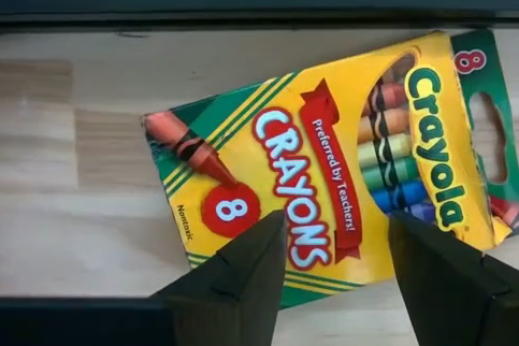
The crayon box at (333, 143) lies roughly 2.6 cm from the fingertips.
